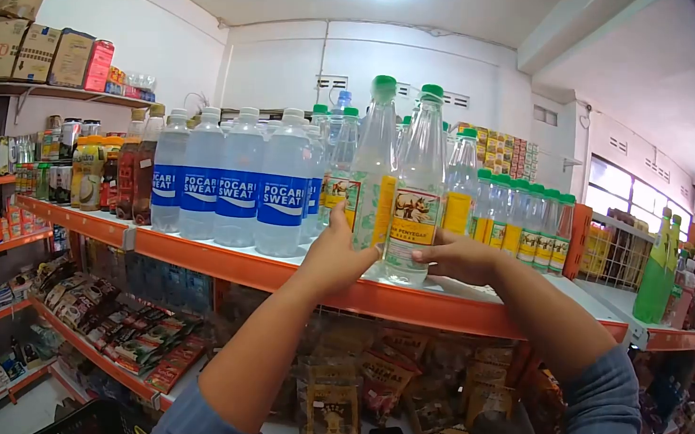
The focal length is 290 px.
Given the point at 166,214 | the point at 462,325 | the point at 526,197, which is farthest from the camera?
the point at 526,197

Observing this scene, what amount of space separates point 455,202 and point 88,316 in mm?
1018

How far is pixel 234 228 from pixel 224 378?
236 mm

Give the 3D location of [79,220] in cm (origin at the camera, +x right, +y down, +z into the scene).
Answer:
(-57.5, -1.0, 42.7)

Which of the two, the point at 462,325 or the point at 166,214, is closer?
the point at 462,325

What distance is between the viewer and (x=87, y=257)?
3.014 ft

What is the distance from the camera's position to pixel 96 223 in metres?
0.413

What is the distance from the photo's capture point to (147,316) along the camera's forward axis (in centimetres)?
65.5

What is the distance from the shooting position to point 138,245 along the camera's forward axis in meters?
0.395

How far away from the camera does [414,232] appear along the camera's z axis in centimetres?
34.7

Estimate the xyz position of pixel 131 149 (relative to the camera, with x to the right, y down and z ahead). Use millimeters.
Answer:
(-401, -141, 428)

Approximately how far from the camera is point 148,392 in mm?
440

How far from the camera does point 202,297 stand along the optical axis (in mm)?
822

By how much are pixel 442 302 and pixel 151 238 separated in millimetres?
447

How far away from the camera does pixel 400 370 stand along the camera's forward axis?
0.599 metres

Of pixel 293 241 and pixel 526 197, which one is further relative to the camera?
pixel 526 197

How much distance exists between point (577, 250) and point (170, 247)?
88.8 cm

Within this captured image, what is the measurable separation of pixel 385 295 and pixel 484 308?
0.133m

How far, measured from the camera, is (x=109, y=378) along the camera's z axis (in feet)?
2.029

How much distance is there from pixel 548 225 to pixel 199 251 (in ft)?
2.240

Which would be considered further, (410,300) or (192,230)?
(192,230)

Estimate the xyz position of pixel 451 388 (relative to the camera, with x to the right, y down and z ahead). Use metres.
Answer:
(0.289, 0.444, 0.636)

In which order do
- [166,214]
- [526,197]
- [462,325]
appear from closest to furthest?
[462,325], [166,214], [526,197]
